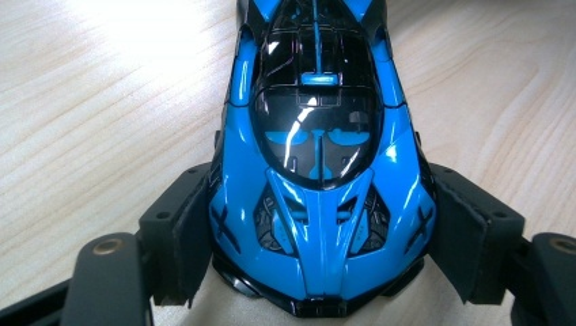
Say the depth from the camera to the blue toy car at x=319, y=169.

I'd estimate 8.0 centimetres.

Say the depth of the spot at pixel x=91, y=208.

I'd estimate 10.9 centimetres.

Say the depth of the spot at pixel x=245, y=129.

I'd estimate 8.6 centimetres.

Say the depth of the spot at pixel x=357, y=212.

I'd estimate 7.6 centimetres.

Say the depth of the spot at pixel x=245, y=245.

I'd estimate 7.5 centimetres.

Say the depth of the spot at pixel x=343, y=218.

I'd estimate 7.6 centimetres.

